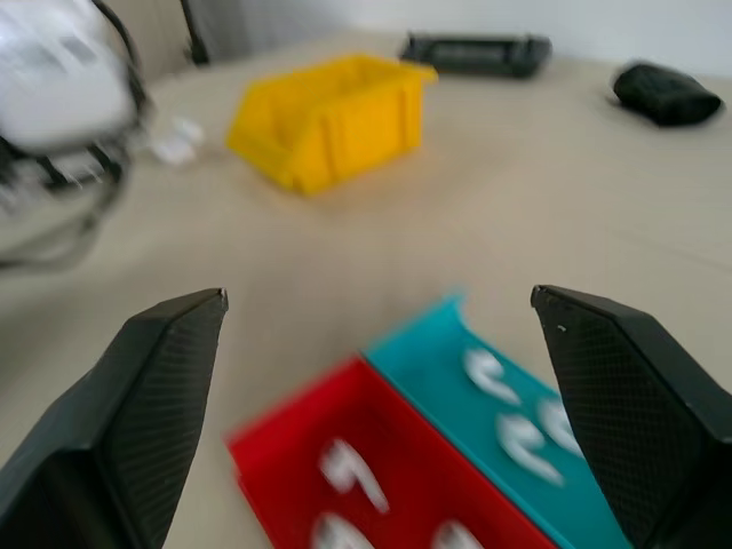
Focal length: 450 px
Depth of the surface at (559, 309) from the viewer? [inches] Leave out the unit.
3.6
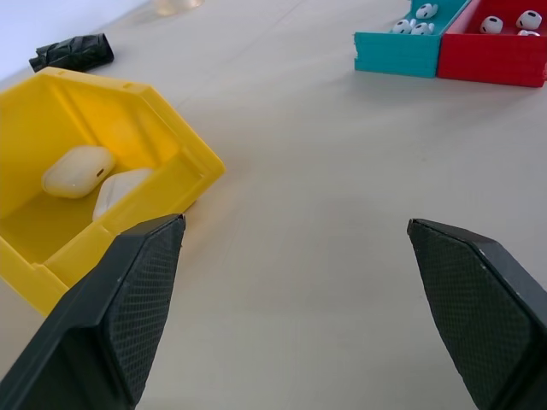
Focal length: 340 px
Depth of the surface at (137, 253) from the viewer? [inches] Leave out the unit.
2.7
